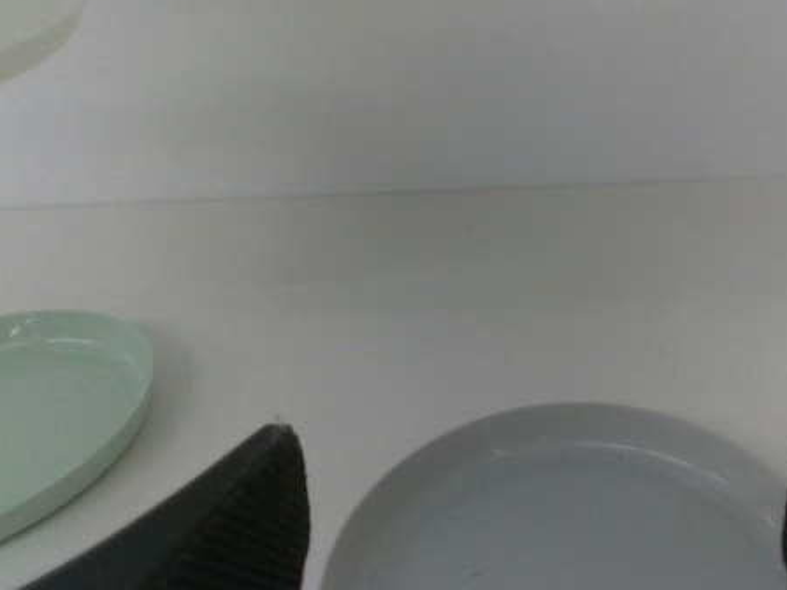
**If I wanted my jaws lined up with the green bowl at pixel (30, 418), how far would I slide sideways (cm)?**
24.5cm left

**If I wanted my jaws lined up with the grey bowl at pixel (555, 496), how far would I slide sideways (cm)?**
1.5cm right

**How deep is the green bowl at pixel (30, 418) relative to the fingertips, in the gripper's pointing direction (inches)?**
9.8in

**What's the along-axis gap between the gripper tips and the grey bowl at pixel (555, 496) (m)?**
0.189m

